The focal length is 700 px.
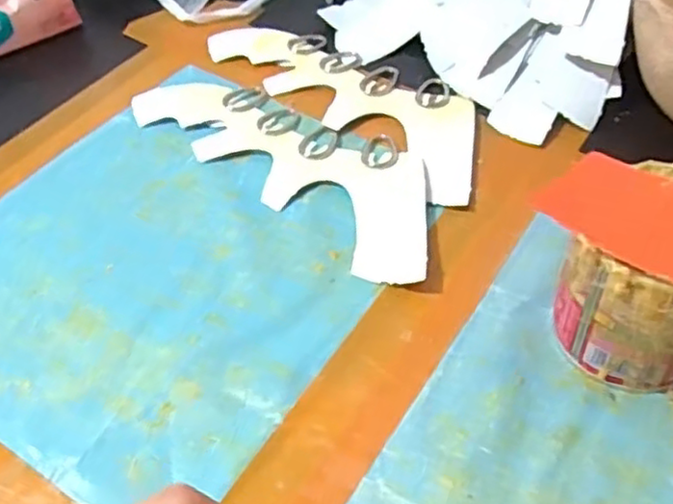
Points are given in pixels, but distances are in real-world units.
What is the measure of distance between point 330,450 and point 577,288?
0.121 m

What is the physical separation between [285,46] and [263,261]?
0.598ft

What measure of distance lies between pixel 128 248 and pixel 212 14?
0.220 m

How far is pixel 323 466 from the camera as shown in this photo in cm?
28.5

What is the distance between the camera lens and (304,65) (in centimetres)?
45.9

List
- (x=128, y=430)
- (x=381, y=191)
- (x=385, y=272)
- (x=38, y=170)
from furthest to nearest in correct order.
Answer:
(x=38, y=170)
(x=381, y=191)
(x=385, y=272)
(x=128, y=430)

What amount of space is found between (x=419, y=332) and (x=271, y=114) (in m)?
0.179

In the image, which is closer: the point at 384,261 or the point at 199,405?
the point at 199,405

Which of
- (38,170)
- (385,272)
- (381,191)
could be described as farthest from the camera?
(38,170)

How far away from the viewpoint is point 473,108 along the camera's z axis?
419mm

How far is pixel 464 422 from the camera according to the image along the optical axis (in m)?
0.291

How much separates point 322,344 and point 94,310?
0.118 meters

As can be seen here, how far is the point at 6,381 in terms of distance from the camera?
321mm

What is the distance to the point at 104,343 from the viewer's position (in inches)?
13.06

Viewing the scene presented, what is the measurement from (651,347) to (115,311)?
0.797 ft

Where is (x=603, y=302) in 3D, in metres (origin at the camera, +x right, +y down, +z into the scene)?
(0.102, 0.019, 0.267)

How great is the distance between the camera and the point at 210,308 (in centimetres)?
33.9

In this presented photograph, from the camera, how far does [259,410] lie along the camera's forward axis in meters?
0.300

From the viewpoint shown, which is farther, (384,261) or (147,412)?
(384,261)

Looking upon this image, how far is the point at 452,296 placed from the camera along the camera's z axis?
13.13 inches

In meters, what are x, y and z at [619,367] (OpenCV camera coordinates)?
(0.115, 0.047, 0.284)

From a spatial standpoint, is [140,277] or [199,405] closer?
[199,405]

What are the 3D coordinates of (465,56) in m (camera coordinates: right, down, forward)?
(0.081, -0.123, 0.439)
